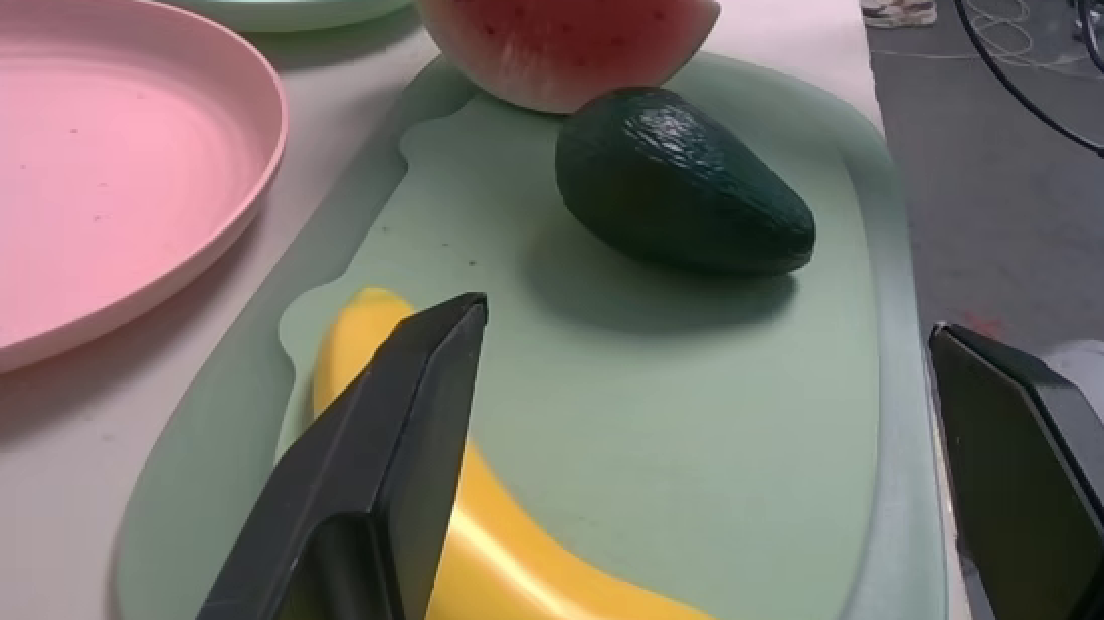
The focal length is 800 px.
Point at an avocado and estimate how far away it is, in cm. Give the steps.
Pixel: (658, 180)
Opposite edges: (568, 119), (792, 269)
Size in the image = sqrt((792 - 568)^2 + (269 - 119)^2) = 270 px
Physical size: about 8.1 cm
Depth = focal length * physical size / size in the image = 800 * 8.1 / 270 = 24.0 cm
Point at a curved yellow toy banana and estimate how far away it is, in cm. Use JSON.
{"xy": [515, 602], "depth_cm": 14.7}
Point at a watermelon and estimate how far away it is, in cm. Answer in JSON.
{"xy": [547, 29], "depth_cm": 28.4}
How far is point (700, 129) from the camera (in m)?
0.229
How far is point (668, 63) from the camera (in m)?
0.300
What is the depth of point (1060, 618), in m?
0.085
